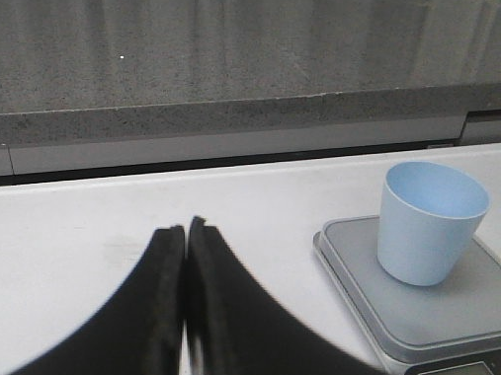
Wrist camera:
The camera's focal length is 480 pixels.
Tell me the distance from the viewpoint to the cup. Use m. 0.378 m or so.
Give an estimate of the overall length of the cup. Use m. About 0.101 m, I think.
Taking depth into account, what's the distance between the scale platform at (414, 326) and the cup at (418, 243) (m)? Just about 0.063 m.
